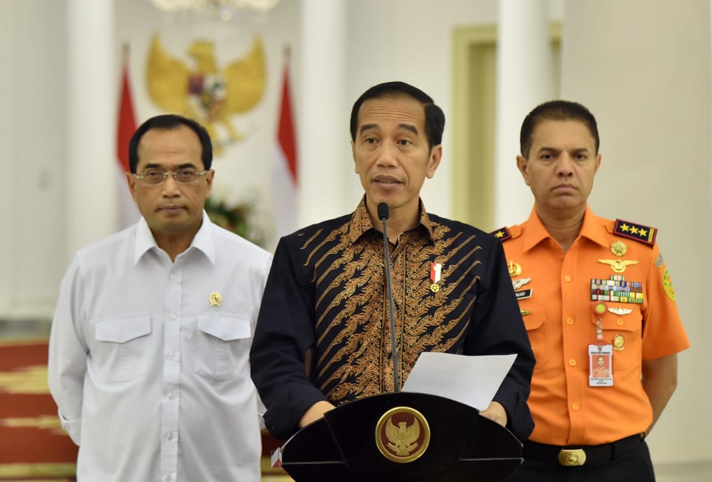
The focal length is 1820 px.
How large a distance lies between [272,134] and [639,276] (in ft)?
65.0

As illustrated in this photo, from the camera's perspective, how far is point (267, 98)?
25156mm

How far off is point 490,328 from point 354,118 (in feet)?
2.02

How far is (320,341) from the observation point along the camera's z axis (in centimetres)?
411

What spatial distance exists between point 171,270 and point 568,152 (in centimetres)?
146

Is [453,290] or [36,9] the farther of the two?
[36,9]

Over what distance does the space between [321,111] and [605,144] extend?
38.2 feet

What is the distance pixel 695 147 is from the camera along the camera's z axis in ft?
25.6

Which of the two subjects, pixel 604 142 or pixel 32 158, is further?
pixel 32 158

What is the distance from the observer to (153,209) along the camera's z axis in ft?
19.3

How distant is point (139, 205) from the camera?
5.95m

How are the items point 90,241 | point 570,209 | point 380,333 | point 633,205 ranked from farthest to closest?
point 90,241, point 633,205, point 570,209, point 380,333

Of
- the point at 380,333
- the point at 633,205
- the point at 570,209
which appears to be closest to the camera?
the point at 380,333

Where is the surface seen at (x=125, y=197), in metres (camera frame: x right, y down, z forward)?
(-2.90, -0.54, 22.94)

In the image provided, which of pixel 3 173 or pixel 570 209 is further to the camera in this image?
pixel 3 173

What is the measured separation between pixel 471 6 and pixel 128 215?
16.3 feet

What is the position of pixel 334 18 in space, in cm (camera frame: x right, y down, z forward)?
(-23, -242, 1975)

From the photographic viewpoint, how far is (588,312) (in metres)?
5.39

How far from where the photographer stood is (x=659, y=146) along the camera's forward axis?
777 centimetres

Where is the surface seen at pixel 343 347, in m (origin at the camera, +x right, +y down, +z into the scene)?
(-0.03, 0.24, 4.07)

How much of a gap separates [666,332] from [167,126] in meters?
1.82

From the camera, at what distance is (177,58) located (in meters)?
25.3

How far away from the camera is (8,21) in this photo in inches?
878
